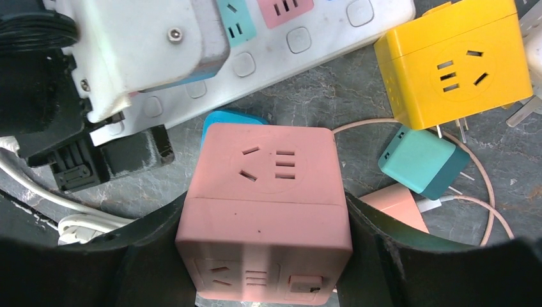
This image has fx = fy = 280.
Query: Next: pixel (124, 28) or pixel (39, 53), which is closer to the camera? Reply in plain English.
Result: Pixel (124, 28) is nearer.
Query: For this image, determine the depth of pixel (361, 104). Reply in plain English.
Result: I'd say 21.5 cm.
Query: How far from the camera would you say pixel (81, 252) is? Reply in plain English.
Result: The depth is 4.6 cm.
